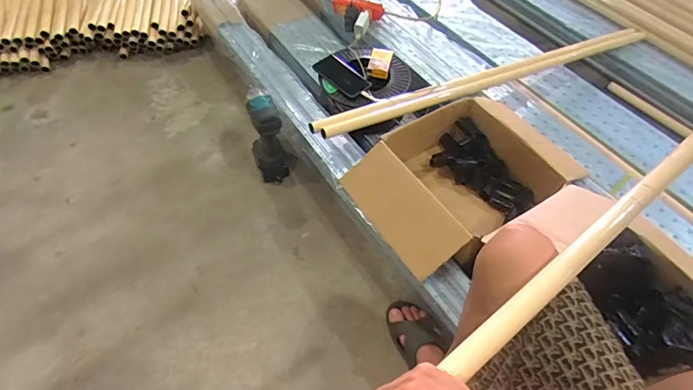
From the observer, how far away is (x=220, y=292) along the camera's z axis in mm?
1017

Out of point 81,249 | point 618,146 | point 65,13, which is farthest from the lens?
point 65,13

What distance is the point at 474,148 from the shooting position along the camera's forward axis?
41.41 inches

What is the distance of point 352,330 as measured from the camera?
96.1 centimetres

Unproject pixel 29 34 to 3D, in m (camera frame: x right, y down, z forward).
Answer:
(-0.995, -0.503, 1.370)

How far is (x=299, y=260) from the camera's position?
1037 mm

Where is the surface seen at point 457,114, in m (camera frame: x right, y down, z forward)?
(0.271, -0.197, 1.068)

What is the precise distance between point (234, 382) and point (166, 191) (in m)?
0.528

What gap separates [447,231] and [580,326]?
0.436 meters

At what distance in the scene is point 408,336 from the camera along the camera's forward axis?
91.1 cm

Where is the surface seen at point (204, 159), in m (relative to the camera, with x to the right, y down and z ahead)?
(-0.389, -0.096, 1.197)

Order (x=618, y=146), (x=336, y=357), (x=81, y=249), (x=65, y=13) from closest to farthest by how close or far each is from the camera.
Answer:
1. (x=336, y=357)
2. (x=81, y=249)
3. (x=618, y=146)
4. (x=65, y=13)

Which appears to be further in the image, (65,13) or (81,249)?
(65,13)

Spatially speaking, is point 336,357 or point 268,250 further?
point 268,250

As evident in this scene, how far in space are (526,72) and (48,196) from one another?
1330mm

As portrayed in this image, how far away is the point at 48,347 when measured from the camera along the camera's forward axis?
3.065ft

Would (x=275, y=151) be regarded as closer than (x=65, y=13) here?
Yes

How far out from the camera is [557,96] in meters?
1.284

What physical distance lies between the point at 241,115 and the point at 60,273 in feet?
1.984

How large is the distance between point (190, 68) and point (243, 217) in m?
0.602

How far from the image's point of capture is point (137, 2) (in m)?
1.447

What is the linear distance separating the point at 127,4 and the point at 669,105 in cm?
174.7

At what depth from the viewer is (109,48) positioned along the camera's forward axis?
141.2 centimetres
